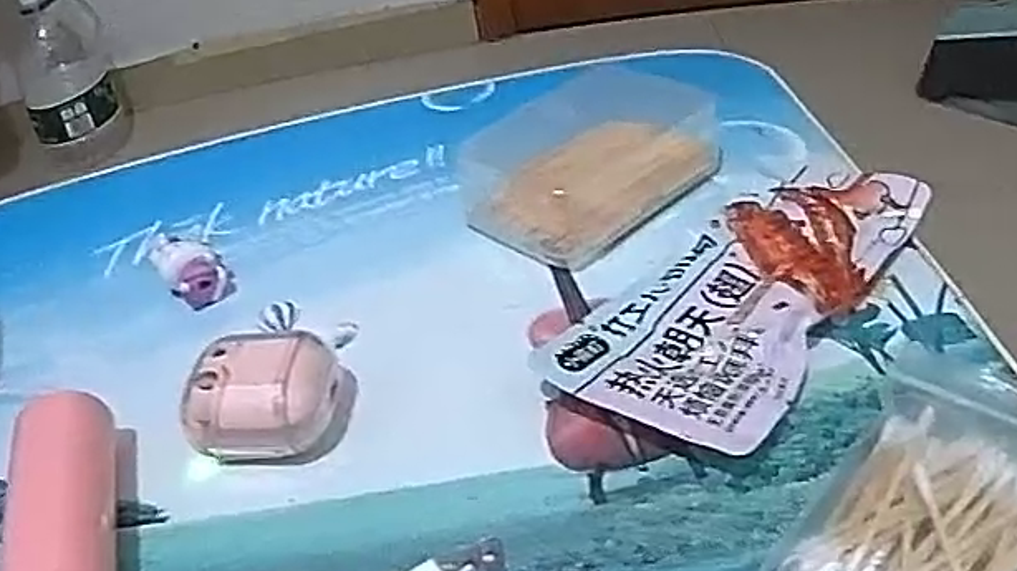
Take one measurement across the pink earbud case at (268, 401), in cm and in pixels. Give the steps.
Actual size ≈ 4.2 cm
Endpoints: (268, 328), (268, 464)
Size in the image = 464 - 328 = 136 px
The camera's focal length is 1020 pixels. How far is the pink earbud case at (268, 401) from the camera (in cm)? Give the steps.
Distance = focal length × actual size / size in the image = 1020 × 4.2 / 136 = 31.5 cm
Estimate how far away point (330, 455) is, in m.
0.304
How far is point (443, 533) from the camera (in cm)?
27.9
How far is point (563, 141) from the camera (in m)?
0.423
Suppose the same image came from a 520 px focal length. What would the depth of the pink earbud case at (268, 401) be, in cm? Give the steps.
Distance = focal length × actual size / size in the image = 520 × 4.2 / 136 = 16.1 cm
